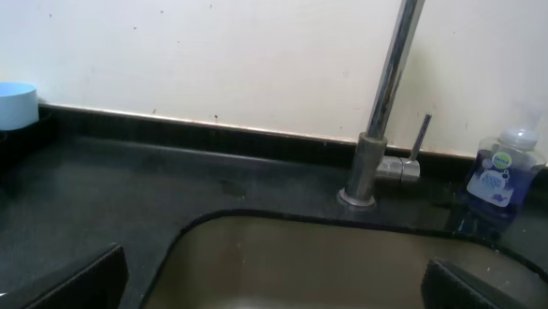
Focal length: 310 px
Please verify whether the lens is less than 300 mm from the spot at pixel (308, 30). No.
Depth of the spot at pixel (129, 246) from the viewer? ~312 mm.
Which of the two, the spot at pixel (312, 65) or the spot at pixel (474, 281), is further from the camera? The spot at pixel (312, 65).
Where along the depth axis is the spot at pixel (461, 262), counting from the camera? ~403 mm.
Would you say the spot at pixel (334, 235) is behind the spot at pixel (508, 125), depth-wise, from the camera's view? No.
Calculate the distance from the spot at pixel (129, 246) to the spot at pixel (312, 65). ~345 mm.
